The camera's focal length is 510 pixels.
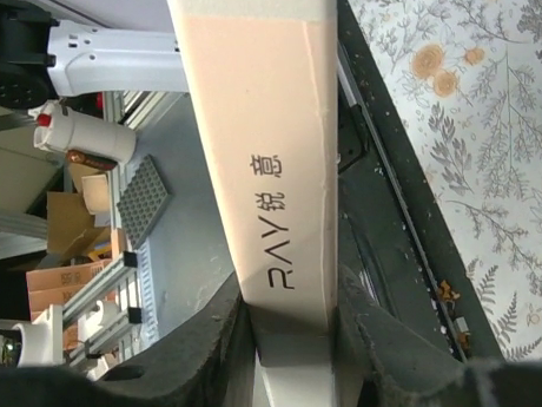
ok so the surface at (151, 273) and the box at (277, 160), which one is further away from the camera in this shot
The surface at (151, 273), I'd say.
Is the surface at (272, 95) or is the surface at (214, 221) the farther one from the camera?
the surface at (214, 221)
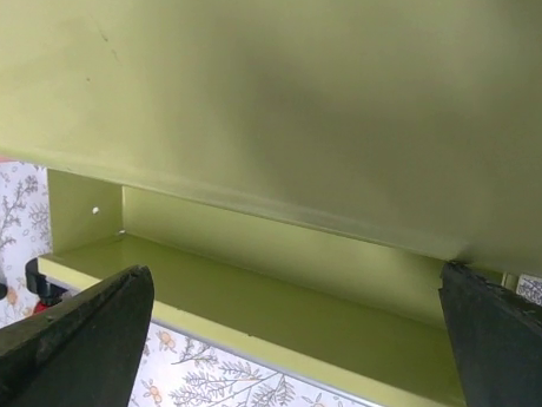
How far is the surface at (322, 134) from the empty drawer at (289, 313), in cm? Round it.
I get 13 cm.
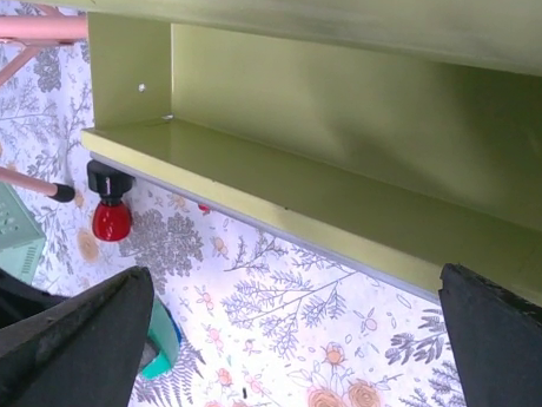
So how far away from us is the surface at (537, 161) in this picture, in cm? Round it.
Looks like 19 cm.
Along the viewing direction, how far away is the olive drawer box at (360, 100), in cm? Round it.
I'd estimate 23 cm.
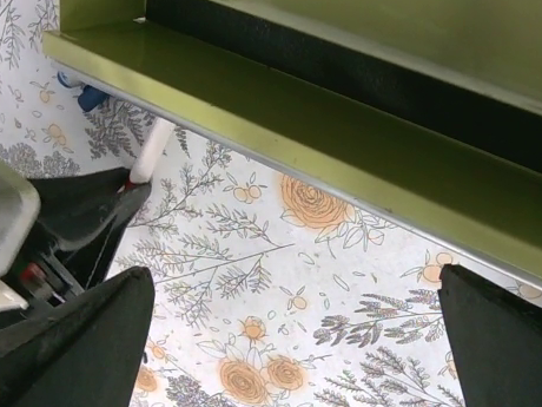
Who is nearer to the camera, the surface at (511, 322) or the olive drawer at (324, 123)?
The surface at (511, 322) is closer to the camera.
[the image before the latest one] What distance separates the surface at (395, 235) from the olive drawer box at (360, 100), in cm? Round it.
Estimated: 8 cm.
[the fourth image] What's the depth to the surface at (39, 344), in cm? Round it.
Depth: 9 cm.
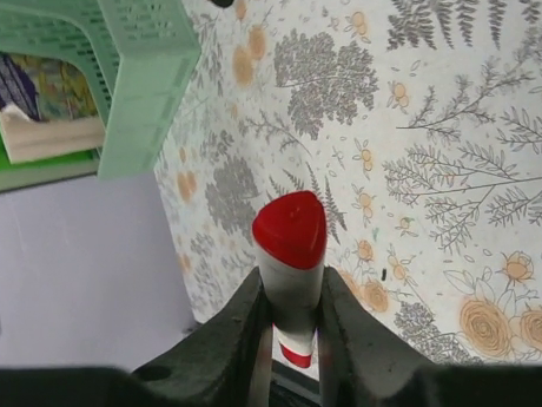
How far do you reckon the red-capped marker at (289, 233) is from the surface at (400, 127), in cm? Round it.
Close to 27 cm.
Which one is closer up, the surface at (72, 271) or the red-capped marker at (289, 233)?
It's the red-capped marker at (289, 233).
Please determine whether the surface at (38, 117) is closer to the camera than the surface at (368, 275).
no
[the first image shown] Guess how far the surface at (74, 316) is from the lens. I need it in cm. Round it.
Roughly 103 cm.
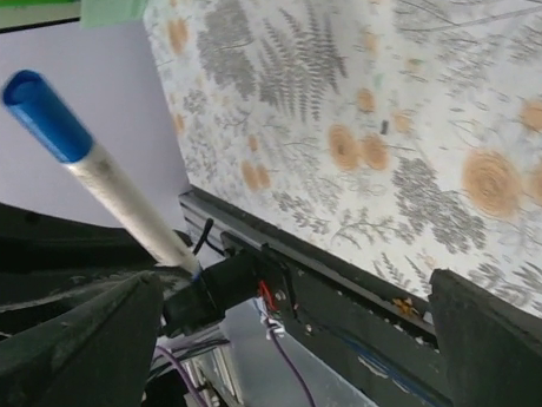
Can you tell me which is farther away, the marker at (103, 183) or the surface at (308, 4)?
The surface at (308, 4), by depth.
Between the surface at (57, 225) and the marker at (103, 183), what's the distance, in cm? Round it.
Best guess: 9 cm.
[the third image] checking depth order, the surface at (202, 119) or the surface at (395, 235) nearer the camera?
The surface at (395, 235), it seems.
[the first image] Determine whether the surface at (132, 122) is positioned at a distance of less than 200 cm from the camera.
yes
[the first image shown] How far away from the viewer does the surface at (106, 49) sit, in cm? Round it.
It's about 52 cm away.
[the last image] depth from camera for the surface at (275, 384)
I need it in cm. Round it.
Maybe 84 cm.
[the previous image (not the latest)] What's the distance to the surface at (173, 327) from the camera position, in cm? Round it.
I'd say 95 cm.
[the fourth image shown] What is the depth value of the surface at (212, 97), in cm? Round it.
It's roughly 21 cm from the lens.
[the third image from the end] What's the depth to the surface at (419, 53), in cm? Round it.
It's about 6 cm away.
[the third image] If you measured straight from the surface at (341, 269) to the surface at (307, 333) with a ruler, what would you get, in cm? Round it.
I get 7 cm.
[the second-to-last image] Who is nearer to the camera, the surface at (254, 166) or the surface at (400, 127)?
Going with the surface at (400, 127).
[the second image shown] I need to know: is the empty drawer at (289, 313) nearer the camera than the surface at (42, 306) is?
yes
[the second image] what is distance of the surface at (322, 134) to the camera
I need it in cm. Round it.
14 cm or so.
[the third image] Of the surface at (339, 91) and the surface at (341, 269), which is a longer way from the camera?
The surface at (341, 269).
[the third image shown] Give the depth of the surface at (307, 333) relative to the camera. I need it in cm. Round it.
I'd estimate 40 cm.
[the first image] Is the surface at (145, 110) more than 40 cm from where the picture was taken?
yes
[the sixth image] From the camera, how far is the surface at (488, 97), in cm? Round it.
The surface at (488, 97) sits about 27 cm away.
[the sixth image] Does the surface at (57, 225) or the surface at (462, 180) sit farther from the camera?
My answer is the surface at (462, 180).
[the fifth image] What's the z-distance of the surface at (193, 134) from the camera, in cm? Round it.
Depth: 66 cm.
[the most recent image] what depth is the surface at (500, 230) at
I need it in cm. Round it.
About 30 cm from the camera.
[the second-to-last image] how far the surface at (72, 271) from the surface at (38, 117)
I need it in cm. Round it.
They're about 32 cm apart.
